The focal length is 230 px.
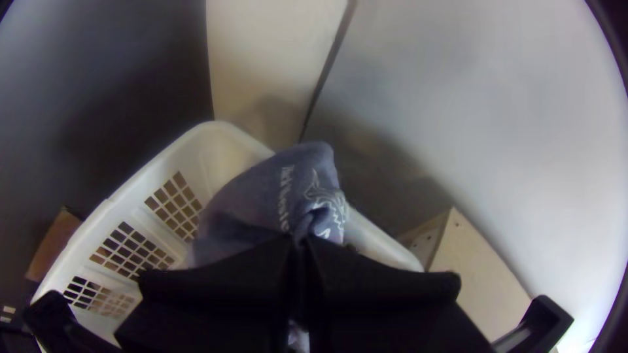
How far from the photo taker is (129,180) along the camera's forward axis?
273 millimetres

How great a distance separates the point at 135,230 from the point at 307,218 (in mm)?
349

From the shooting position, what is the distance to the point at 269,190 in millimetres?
116

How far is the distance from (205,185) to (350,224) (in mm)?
270

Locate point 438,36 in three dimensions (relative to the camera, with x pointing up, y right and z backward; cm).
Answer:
(24.9, 24.2, -27.3)

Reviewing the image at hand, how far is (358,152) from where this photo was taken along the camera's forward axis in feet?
1.922

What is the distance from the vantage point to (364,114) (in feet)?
1.645

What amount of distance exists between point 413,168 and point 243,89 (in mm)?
648

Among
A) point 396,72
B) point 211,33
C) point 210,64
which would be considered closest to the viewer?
point 396,72

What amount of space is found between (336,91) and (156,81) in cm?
68.1

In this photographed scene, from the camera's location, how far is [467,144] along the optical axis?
0.356 meters

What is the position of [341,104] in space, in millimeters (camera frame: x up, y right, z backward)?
(189, 107, -528)

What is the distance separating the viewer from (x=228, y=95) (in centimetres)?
88.1

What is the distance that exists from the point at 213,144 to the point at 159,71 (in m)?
0.610

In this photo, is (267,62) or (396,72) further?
(267,62)

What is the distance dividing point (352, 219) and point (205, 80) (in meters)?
0.941

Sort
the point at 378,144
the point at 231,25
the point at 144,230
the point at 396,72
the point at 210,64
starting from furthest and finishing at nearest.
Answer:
1. the point at 210,64
2. the point at 231,25
3. the point at 378,144
4. the point at 396,72
5. the point at 144,230

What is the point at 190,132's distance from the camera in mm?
331

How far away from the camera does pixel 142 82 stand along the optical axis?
2.068 feet

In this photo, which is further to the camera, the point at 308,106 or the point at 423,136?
the point at 308,106

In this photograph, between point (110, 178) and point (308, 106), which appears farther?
point (110, 178)

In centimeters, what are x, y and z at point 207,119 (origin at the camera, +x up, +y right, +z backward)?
(32.2, -47.9, -109.6)

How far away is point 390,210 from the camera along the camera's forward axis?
0.622 m
